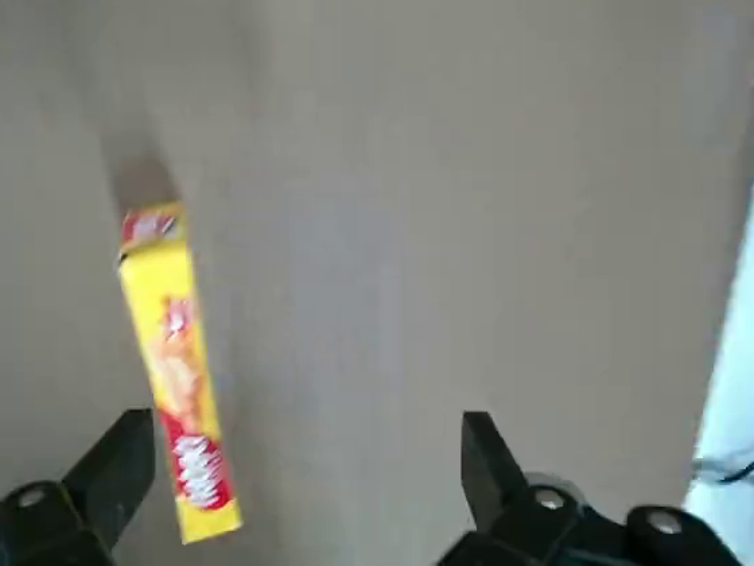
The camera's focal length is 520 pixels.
| the yellow-and-red snack box @ <155, 259> along-axis offset from fingertips (cm) | 11.7 |
| offset from gripper axis to the yellow-and-red snack box @ <155, 259> (cm; count left and up as positive) | (+8.8, +3.1) |
